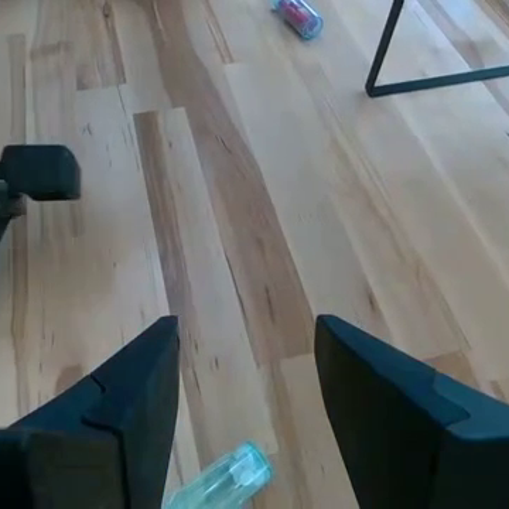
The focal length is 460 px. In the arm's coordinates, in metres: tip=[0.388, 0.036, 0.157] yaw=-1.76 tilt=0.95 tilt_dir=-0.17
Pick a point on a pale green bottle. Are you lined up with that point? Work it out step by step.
Pale green bottle: pixel (217, 482)
Going straight down, the gripper lands at: (238, 453)
Offset right in the image: about -0.011 m
Offset up in the image: about -0.013 m
Image right, in the arm's axes = (cos(yaw), sin(yaw)) = (cos(-1.76), sin(-1.76)) = (-0.188, -0.982)
Image up, in the arm's axes = (-sin(yaw), cos(yaw)) = (0.982, -0.188)
Move = offset right * image right + offset up * image up = -0.011 * (-0.188, -0.982) + (-0.013) * (0.982, -0.188) = (-0.011, 0.013) m
Goal = tip + move = (0.388, 0.036) + (-0.011, 0.013) = (0.377, 0.049) m
Length of the move = sqrt((-0.011)^2 + 0.013^2) = 0.017 m
Lined up (within 0.02 m)? 0.017 < 0.02, so yes
